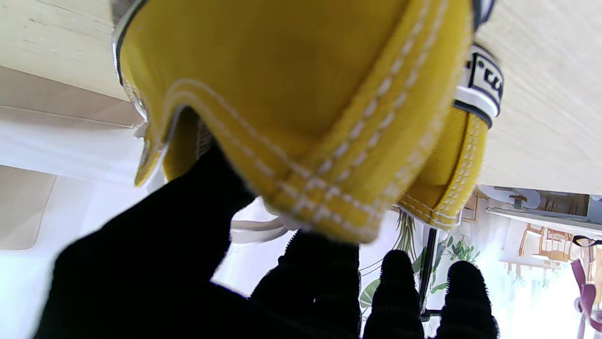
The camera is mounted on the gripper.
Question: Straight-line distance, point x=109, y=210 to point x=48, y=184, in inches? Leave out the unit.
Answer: 4.0

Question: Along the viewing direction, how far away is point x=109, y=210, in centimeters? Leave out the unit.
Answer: 47.1

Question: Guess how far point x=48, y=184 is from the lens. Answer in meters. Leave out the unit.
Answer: 0.435

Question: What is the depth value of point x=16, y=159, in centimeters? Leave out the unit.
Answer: 41.8

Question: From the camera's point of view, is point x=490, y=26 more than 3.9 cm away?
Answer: Yes.

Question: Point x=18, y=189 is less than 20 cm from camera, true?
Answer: No.

